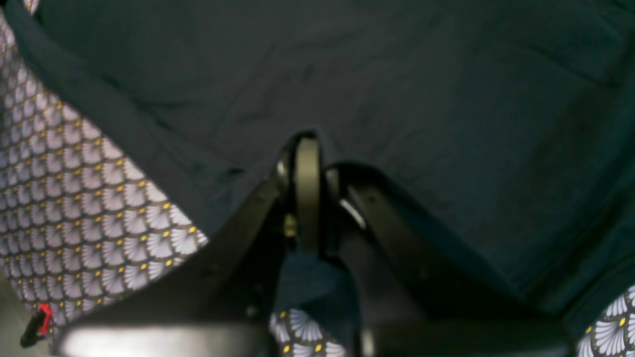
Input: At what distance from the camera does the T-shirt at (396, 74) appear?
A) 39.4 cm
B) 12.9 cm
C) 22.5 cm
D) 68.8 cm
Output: C
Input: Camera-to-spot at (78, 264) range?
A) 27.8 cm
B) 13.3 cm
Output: A
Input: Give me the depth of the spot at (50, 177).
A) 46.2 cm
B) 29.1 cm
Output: B
